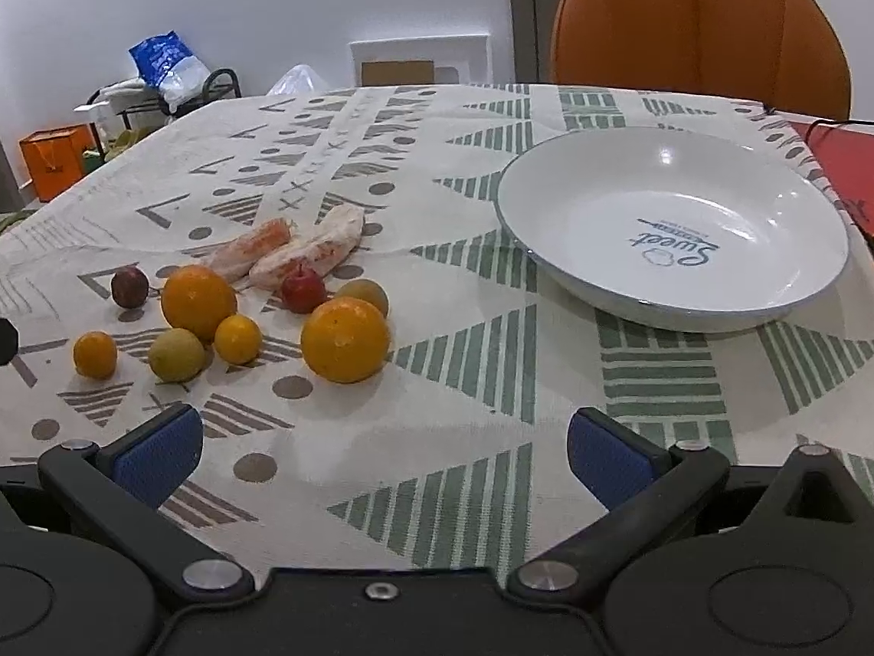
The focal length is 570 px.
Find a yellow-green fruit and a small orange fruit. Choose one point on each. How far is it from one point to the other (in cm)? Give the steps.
Yellow-green fruit: pixel (175, 356), depth ≈ 26.4 cm
Small orange fruit: pixel (346, 339), depth ≈ 24.6 cm
Gap in the image plane ≈ 8.6 cm
Depth gap = 26.4 - 24.6 = 1.8 cm
Total distance = sqrt(gap in the image plane^2 + depth gap^2) = sqrt(8.6^2 + 1.8^2) = 8.8 cm
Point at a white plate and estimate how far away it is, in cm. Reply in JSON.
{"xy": [665, 228], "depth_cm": 32.0}
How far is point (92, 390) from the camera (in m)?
0.273
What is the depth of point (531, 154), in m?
0.347
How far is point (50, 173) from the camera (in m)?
2.345
